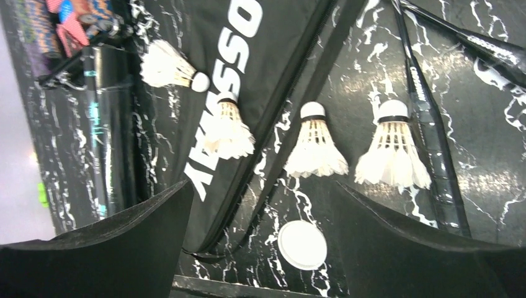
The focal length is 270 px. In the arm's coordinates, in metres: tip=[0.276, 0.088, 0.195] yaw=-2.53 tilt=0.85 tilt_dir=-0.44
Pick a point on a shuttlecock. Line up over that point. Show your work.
Shuttlecock: at (389, 164)
Going straight down, the gripper lands at: (331, 152)
Error right in the picture ~ 0.056 m
Error up in the picture ~ -0.005 m
Picture right, in the arm's axes = (cos(yaw), sin(yaw)) = (cos(-2.53), sin(-2.53)) = (-0.819, -0.574)
Picture up, in the arm's axes = (-sin(yaw), cos(yaw)) = (0.574, -0.819)
Move = error right * picture right + error up * picture up = 0.056 * (-0.819, -0.574) + (-0.005) * (0.574, -0.819) = (-0.049, -0.028) m
Target = tip + move = (0.276, 0.088) + (-0.049, -0.028) = (0.227, 0.060) m
Distance to move = sqrt((-0.049)**2 + (-0.028)**2) = 0.056 m
Already lined up (within 0.02 m)? 0.056 >= 0.02, so no
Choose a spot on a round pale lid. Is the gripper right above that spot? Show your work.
Round pale lid: at (302, 243)
Going straight down, the gripper lands at: (331, 152)
Error right in the picture ~ -0.044 m
Error up in the picture ~ -0.129 m
Picture right, in the arm's axes = (cos(yaw), sin(yaw)) = (cos(-2.53), sin(-2.53)) = (-0.819, -0.574)
Picture up, in the arm's axes = (-sin(yaw), cos(yaw)) = (0.574, -0.819)
Move = error right * picture right + error up * picture up = -0.044 * (-0.819, -0.574) + (-0.129) * (0.574, -0.819) = (-0.038, 0.131) m
Target = tip + move = (0.276, 0.088) + (-0.038, 0.131) = (0.238, 0.219) m
Distance to move = sqrt((-0.038)**2 + 0.131**2) = 0.136 m
Lined up (within 0.02 m)? 0.136 >= 0.02, so no
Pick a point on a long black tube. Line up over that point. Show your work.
Long black tube: at (448, 203)
Going straight down, the gripper lands at: (331, 152)
Error right in the picture ~ 0.105 m
Error up in the picture ~ -0.040 m
Picture right, in the arm's axes = (cos(yaw), sin(yaw)) = (cos(-2.53), sin(-2.53)) = (-0.819, -0.574)
Picture up, in the arm's axes = (-sin(yaw), cos(yaw)) = (0.574, -0.819)
Move = error right * picture right + error up * picture up = 0.105 * (-0.819, -0.574) + (-0.040) * (0.574, -0.819) = (-0.109, -0.028) m
Target = tip + move = (0.276, 0.088) + (-0.109, -0.028) = (0.167, 0.060) m
Distance to move = sqrt((-0.109)**2 + (-0.028)**2) = 0.113 m
Already lined up (within 0.02 m)? 0.113 >= 0.02, so no
